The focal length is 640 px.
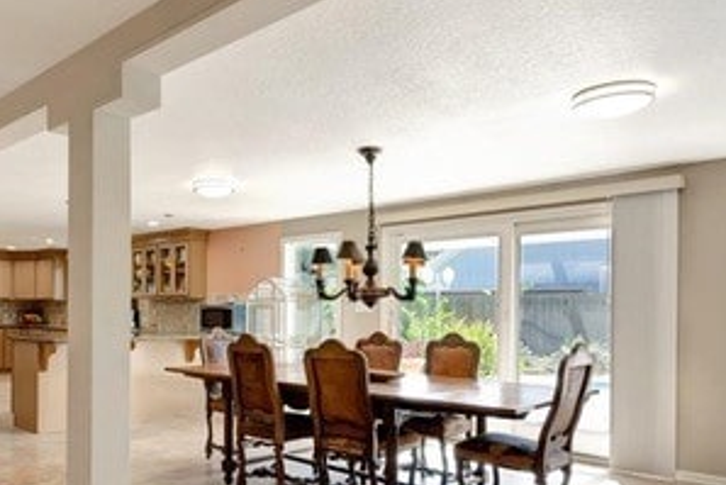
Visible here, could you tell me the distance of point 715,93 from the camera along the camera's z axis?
365cm

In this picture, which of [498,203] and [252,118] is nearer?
[252,118]

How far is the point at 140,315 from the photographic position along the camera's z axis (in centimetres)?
924

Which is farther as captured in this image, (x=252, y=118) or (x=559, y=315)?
(x=559, y=315)

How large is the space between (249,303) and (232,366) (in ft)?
12.2

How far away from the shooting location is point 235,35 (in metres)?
2.18

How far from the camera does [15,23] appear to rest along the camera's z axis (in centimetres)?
230

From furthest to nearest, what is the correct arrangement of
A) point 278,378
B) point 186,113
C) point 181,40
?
point 278,378, point 186,113, point 181,40

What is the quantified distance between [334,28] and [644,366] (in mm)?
3779

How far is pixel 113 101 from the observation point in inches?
94.0

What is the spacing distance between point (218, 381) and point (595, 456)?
3.13 meters

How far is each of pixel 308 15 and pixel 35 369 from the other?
14.5ft

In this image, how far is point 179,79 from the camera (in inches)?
118

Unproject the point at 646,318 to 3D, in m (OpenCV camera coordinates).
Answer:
(1.99, 0.59, 5.20)

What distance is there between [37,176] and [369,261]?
9.10ft

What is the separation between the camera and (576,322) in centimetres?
576

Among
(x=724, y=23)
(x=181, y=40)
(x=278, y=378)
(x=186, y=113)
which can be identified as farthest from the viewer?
(x=278, y=378)

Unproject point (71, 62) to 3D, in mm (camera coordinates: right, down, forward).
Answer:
(-1235, -761, 2599)

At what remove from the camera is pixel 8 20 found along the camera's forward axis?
2.27 m

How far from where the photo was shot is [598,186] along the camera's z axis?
5.48 metres

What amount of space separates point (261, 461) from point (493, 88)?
117 inches

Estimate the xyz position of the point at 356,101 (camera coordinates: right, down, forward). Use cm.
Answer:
(-7, -71, 347)

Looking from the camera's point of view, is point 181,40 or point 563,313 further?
point 563,313
